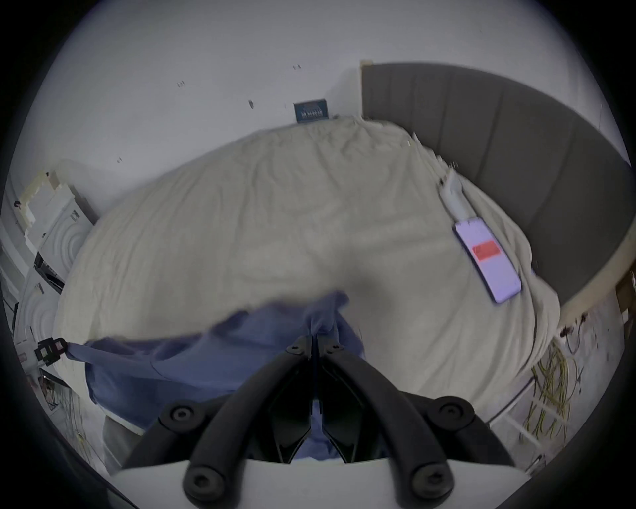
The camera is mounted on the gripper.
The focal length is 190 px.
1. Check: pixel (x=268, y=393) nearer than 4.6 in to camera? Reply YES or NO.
YES.
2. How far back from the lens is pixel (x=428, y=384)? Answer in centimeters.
16 cm.
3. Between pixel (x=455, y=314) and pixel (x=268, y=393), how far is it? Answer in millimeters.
253 mm.
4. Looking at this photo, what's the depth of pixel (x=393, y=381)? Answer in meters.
0.17 m.
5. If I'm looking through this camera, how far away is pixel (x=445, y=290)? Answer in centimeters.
23 cm.
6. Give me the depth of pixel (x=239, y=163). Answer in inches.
22 in.
